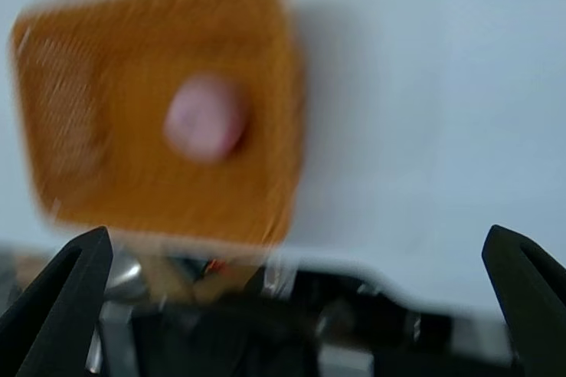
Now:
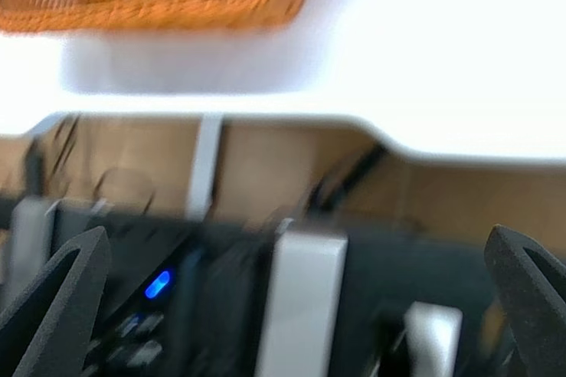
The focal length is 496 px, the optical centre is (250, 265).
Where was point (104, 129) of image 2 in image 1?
hidden
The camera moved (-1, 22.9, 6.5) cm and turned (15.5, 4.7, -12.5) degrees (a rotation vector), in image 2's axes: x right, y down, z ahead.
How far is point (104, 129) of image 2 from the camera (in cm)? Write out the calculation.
In image 1: hidden, so can't triangulate
Estimated depth ≈ 63.2 cm
